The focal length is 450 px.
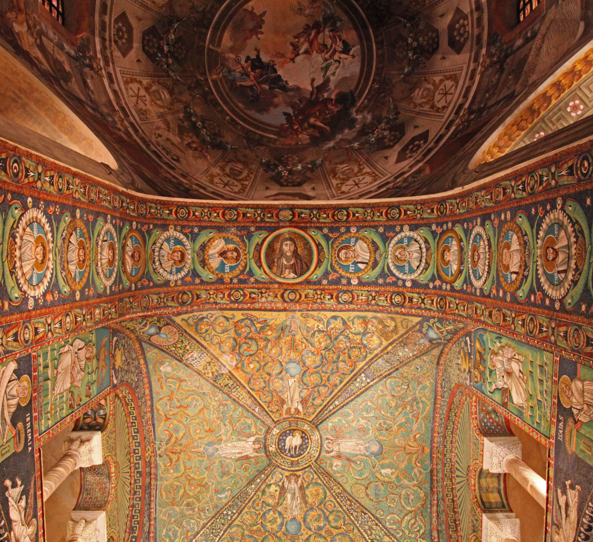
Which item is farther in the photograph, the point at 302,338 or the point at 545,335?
the point at 302,338

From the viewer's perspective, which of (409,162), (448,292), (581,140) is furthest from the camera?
(409,162)

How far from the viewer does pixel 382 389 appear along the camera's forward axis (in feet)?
30.4

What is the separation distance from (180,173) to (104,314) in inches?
134

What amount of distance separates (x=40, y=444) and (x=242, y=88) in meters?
7.19

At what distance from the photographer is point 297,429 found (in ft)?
31.6

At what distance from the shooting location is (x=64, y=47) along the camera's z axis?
729cm

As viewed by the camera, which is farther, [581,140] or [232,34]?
[232,34]

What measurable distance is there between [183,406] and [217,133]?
5.67 meters

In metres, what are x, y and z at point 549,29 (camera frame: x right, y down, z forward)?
(3.75, -3.58, 6.68)

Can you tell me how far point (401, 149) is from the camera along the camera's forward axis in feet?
29.0

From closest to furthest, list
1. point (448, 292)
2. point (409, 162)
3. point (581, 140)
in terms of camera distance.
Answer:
point (581, 140)
point (448, 292)
point (409, 162)

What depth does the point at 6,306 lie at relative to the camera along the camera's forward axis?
186 inches

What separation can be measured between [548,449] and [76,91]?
28.6 feet

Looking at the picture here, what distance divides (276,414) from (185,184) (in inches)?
200

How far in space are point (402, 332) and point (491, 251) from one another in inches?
112

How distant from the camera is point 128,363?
863cm

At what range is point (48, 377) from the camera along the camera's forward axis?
5.95m

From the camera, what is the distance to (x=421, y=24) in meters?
8.32

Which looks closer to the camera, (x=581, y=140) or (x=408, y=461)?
(x=581, y=140)

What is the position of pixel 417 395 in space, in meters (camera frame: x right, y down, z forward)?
(2.47, 2.55, 9.23)

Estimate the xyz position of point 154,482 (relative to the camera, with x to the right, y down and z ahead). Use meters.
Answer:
(-3.00, 4.47, 9.51)

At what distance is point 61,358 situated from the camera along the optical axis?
632cm
